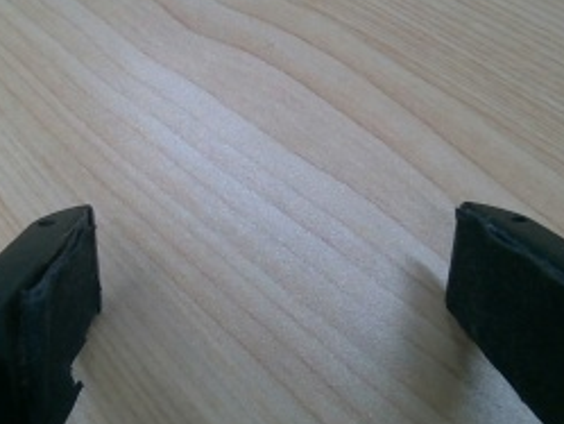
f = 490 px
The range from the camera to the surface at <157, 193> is 5 in.
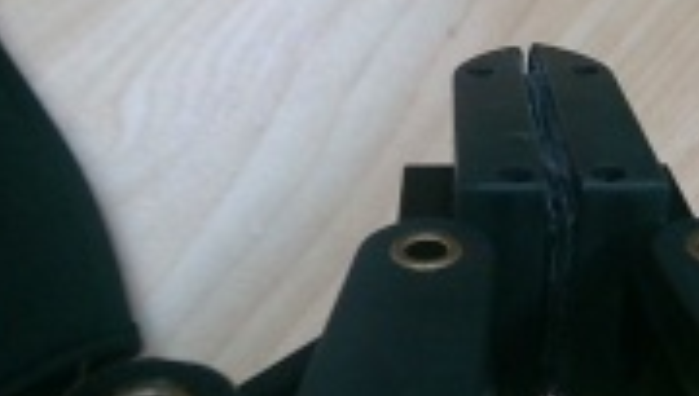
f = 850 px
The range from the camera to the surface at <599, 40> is 10 in.
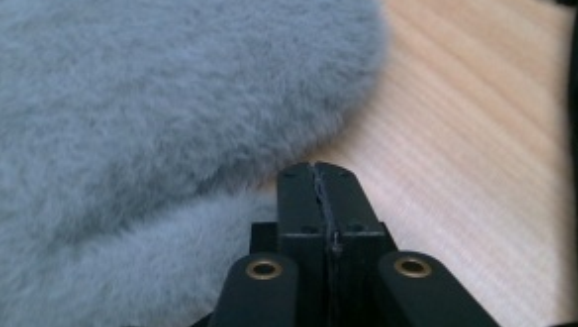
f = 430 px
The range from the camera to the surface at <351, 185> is 4 in.
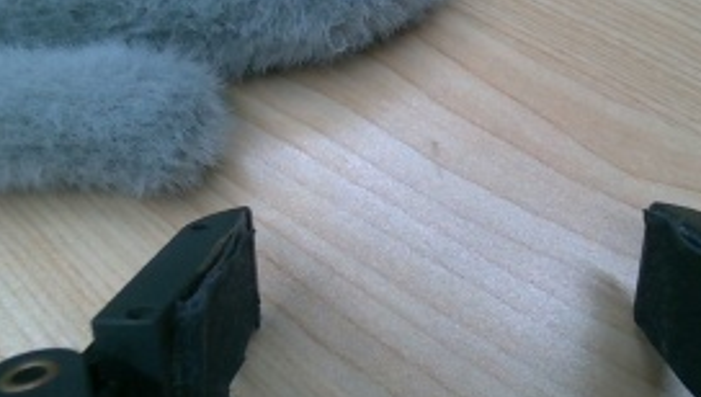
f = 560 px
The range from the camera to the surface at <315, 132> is 5 in.
